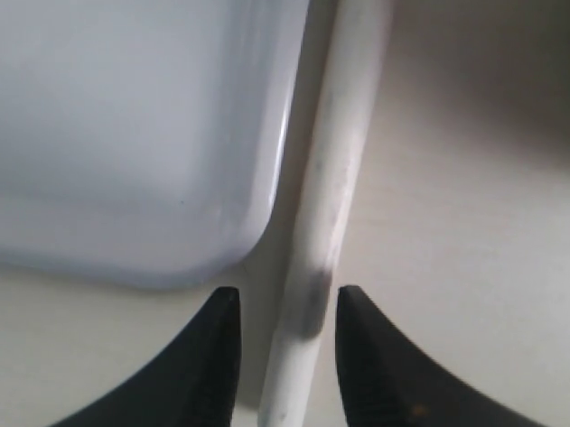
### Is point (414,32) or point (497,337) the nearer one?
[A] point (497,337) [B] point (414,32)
B

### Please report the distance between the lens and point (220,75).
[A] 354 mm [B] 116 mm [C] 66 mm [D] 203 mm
B

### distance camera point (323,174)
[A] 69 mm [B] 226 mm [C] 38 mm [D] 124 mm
D

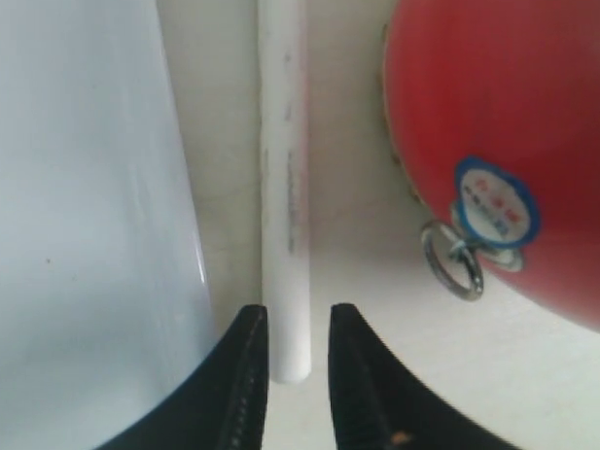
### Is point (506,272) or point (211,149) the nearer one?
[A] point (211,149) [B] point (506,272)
B

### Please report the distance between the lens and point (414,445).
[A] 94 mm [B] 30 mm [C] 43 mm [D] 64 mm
D

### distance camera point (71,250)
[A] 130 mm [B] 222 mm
A

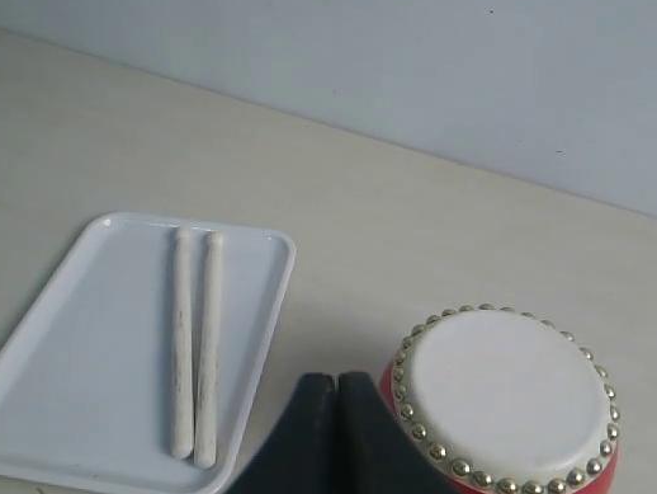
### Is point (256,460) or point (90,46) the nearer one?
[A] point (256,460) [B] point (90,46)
A

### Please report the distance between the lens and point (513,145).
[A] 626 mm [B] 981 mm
A

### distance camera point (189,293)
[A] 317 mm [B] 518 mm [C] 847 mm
B

